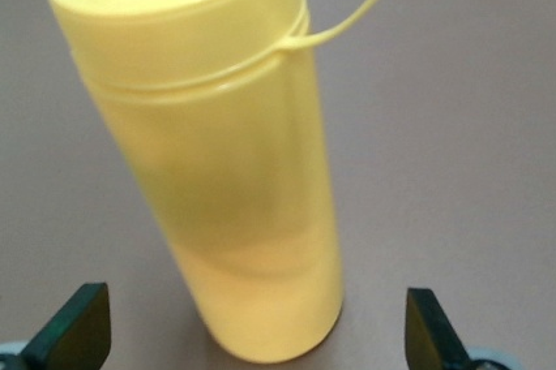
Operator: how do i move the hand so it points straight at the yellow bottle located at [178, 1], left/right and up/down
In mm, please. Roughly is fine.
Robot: 13 millimetres to the left; 89 millimetres up
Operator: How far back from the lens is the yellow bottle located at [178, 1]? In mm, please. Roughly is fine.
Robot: About 102 millimetres
